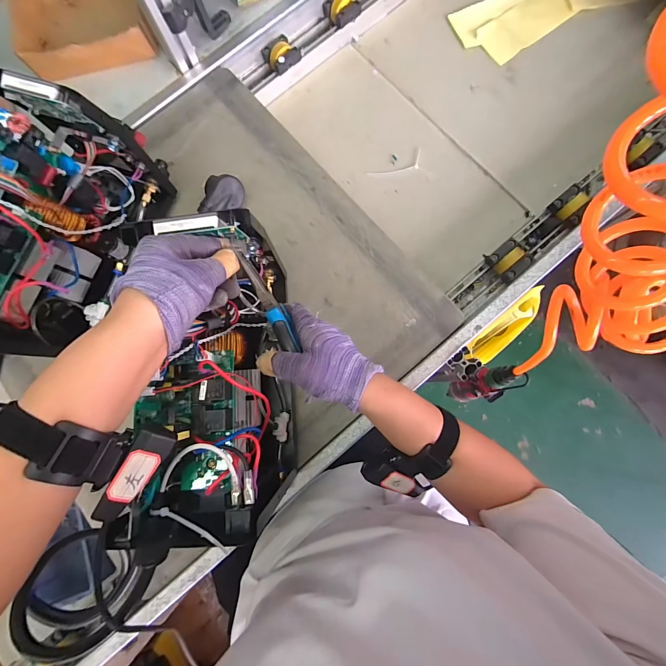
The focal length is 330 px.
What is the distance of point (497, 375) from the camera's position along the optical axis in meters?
0.40

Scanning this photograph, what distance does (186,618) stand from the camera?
2.514 feet

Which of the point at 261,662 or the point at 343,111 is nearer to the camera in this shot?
the point at 261,662

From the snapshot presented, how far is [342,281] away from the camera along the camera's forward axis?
1.614 ft

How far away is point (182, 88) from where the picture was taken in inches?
21.99

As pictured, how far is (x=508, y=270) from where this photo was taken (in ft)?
1.65

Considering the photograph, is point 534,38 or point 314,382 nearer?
point 314,382

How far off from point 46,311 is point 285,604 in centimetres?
44.9

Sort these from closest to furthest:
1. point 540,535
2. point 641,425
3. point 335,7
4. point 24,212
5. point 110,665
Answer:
1. point 540,535
2. point 24,212
3. point 110,665
4. point 335,7
5. point 641,425

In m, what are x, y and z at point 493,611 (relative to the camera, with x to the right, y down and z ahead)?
(0.100, 0.173, 0.202)

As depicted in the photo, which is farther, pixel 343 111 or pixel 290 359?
pixel 343 111

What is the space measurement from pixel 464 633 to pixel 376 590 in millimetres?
65

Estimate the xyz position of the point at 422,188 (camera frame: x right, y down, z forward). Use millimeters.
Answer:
(162, -264, 593)

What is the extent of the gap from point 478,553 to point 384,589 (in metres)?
0.08

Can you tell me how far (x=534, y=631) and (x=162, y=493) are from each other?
29.2cm

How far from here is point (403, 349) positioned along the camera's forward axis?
0.47 m

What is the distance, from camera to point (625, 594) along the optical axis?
0.21 metres

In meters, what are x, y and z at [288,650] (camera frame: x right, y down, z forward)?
(-0.030, 0.215, 0.221)

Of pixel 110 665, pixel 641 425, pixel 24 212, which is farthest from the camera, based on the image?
pixel 641 425

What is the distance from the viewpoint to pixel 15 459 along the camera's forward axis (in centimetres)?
19.5

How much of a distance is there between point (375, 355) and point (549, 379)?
0.98 metres

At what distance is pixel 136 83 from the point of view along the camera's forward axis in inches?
22.21

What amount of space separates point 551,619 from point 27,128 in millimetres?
654
